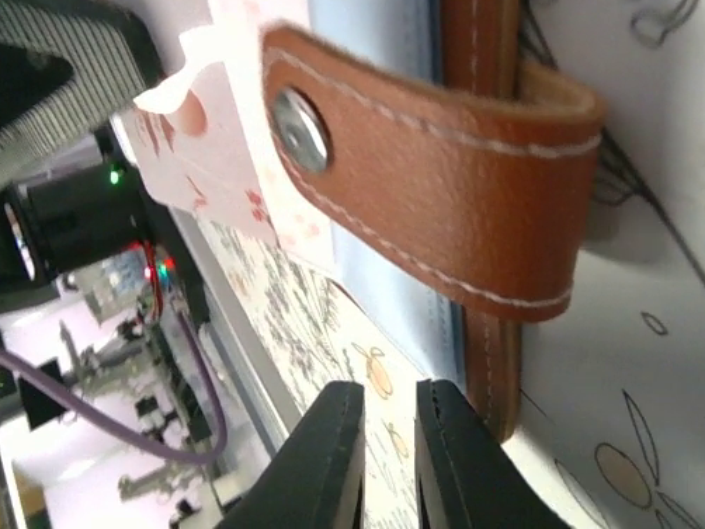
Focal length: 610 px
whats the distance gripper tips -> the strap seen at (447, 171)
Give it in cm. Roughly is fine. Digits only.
6
